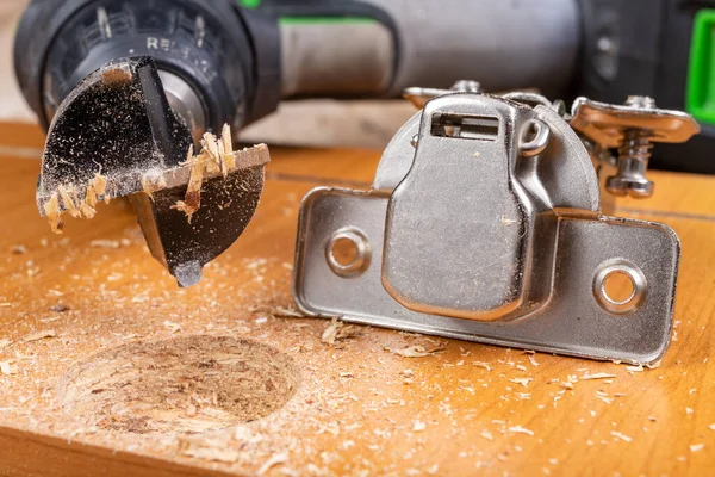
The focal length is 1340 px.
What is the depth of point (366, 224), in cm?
21.7
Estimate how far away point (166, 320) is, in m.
0.218
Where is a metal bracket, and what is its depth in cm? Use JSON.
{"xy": [490, 239], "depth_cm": 19.7}
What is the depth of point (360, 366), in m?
0.201
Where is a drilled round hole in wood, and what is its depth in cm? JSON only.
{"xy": [179, 384], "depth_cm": 20.8}
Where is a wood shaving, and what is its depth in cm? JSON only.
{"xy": [193, 186], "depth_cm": 19.7}
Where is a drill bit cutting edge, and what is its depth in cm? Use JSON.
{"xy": [149, 167], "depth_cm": 19.6}
